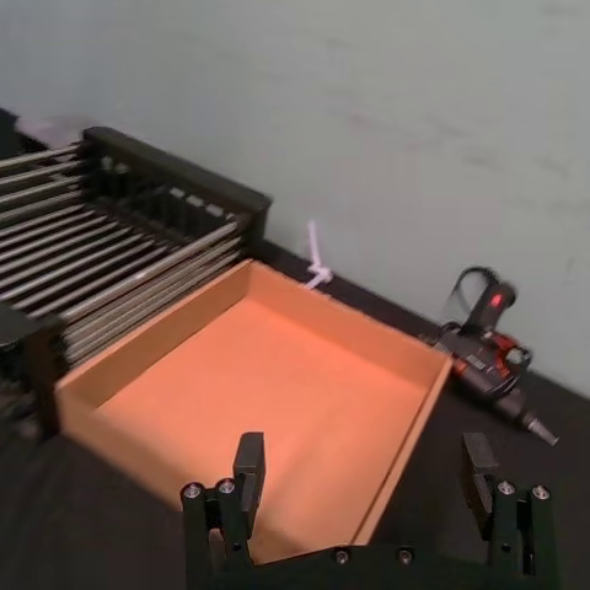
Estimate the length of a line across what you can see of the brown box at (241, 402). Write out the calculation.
Real span ≈ 19.9 cm
Edges: (119, 342), (398, 480)
Apparent span = sqrt((398 - 119)^2 + (480 - 342)^2) = 311 px
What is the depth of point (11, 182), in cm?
41.6
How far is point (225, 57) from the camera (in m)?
0.49
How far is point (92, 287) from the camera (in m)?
0.40
